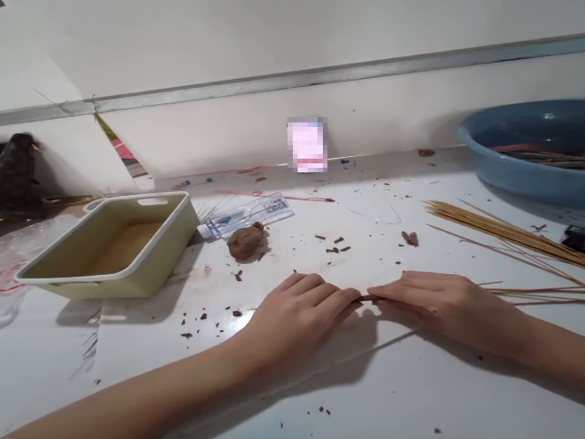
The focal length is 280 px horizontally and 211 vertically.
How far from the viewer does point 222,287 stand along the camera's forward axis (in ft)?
1.435

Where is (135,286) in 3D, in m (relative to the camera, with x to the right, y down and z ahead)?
(-0.228, 0.129, 0.410)

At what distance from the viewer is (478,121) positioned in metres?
0.569

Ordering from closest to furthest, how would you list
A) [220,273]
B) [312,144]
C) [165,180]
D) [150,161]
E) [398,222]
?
1. [220,273]
2. [398,222]
3. [312,144]
4. [150,161]
5. [165,180]

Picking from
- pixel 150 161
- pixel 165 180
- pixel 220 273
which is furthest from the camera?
pixel 165 180

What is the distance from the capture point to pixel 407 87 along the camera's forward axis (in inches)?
22.51

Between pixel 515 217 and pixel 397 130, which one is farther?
pixel 397 130

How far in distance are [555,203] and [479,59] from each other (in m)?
0.378

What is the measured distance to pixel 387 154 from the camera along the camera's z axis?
740 millimetres

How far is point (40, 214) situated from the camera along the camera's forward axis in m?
0.722

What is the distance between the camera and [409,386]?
30.5 centimetres

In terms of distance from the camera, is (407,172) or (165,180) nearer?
(407,172)

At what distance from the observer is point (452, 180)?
2.010 feet

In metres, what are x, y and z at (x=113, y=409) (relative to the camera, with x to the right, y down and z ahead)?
(-0.165, 0.231, 0.269)

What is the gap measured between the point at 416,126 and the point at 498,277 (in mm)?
486

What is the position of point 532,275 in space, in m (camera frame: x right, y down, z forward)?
(0.327, 0.100, 0.397)

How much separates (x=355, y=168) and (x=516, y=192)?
0.332 metres

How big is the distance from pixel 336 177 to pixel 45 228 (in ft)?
2.218

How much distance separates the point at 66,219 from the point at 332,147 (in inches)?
25.36

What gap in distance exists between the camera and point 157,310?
419 millimetres

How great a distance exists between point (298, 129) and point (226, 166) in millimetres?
269

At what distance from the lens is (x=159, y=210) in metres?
0.574

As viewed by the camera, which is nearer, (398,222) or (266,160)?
(398,222)
